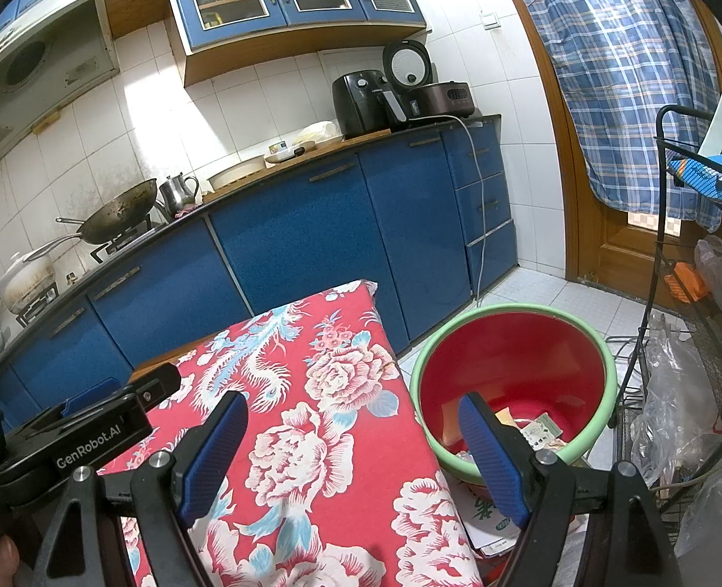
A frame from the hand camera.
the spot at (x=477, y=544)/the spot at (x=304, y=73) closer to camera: the spot at (x=477, y=544)
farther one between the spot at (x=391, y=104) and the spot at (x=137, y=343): the spot at (x=391, y=104)
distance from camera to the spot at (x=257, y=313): 82.8 cm
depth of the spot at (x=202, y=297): 73.4 cm
